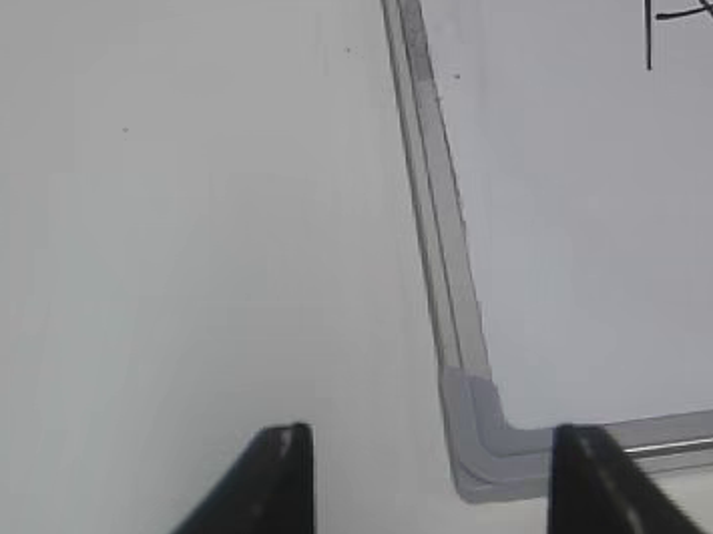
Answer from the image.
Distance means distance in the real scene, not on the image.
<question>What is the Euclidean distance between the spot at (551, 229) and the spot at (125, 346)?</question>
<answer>184 mm</answer>
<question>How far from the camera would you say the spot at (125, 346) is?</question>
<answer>412 mm</answer>
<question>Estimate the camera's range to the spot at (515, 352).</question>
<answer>385 mm</answer>
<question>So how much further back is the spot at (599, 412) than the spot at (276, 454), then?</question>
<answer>259 mm</answer>
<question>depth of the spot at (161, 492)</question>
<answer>373 mm</answer>
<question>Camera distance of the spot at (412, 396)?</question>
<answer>385 mm</answer>
